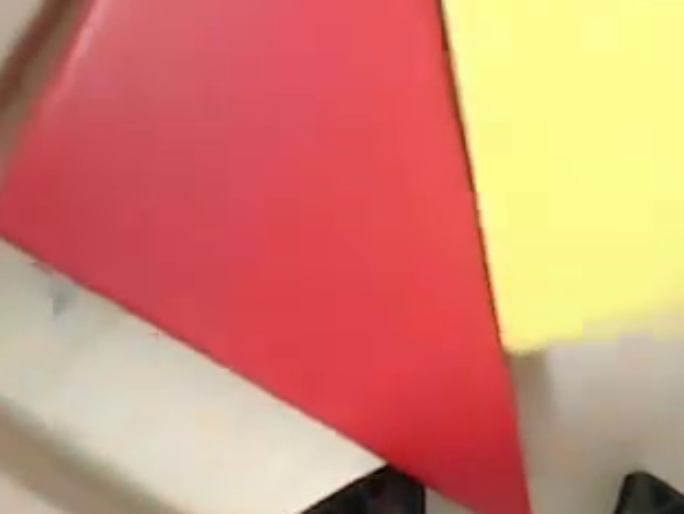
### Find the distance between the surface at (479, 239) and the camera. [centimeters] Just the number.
12.3

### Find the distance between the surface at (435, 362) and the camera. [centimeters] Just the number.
12.7

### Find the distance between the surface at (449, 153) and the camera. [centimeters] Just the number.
12.0

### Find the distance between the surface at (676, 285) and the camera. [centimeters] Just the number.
12.0

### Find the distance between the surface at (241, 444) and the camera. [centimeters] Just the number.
14.1

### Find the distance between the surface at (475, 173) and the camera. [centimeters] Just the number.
11.9

